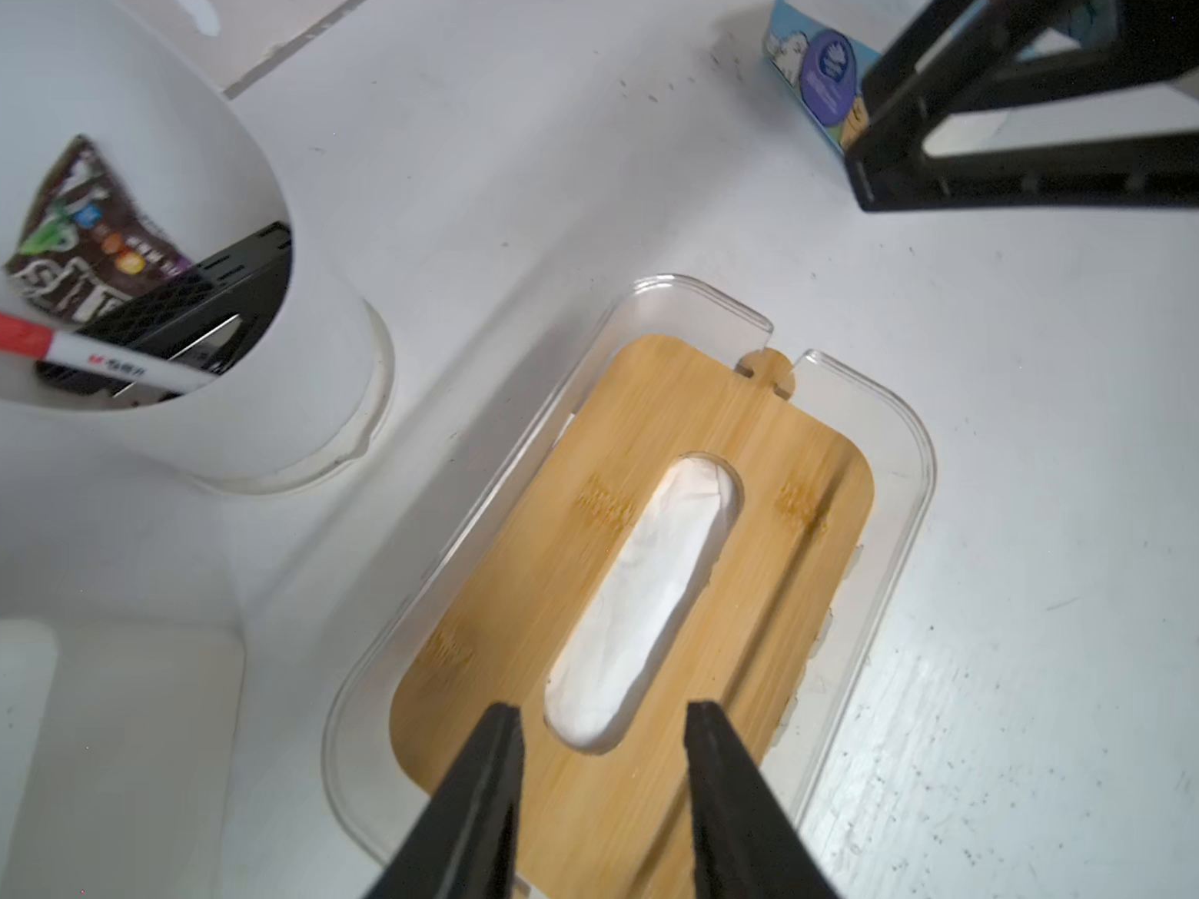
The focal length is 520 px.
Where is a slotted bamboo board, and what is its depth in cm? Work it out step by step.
Pixel: (603, 813)
Opposite edges: (506, 521), (786, 705)
Size in pixels = √((786 − 506)² + (705 − 521)²) = 335 px
Real size ≈ 10.4 cm
Depth = focal length × real size / size in pixels = 520 × 10.4 / 335 = 16.1 cm
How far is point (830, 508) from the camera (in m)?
0.180
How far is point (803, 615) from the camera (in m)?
0.169
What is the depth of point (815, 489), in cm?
18.1
